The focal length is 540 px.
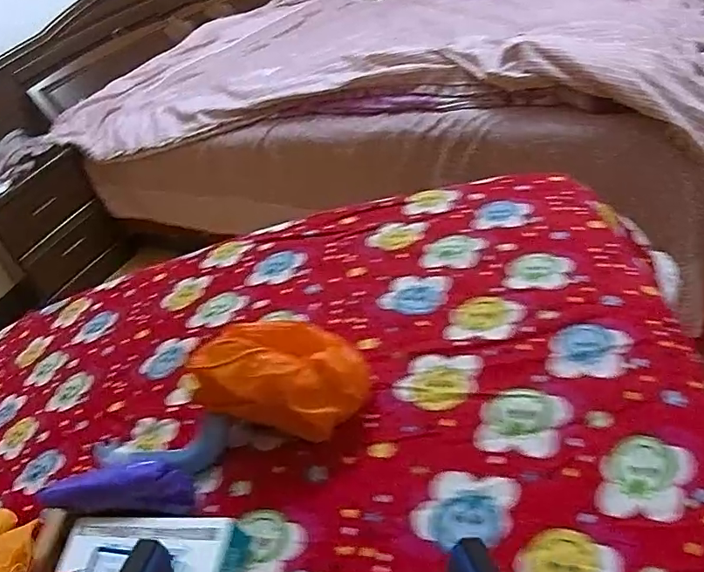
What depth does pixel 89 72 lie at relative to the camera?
1.96 meters

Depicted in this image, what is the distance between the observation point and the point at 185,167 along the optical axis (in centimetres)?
141.2

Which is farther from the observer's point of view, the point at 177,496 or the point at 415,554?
the point at 177,496

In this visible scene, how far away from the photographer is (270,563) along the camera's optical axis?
19.2cm

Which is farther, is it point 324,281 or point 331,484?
point 324,281

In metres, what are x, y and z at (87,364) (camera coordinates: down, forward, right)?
(0.052, 0.365, -0.198)

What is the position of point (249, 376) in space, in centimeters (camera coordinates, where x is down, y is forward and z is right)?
(3.7, 21.5, -4.2)

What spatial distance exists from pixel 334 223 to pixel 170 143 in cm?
114.6

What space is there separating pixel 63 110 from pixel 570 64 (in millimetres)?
1913

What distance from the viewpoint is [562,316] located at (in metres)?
0.26

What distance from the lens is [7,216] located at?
1557 mm

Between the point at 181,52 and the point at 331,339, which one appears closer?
the point at 331,339

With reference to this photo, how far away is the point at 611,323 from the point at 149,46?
7.982ft

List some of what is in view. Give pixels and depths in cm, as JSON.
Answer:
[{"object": "bed", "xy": [392, 91], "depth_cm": 99.4}]

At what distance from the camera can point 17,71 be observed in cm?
175.1

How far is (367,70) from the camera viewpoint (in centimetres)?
105.5

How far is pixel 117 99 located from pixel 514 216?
6.290 ft

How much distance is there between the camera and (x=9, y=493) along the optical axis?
0.886 ft
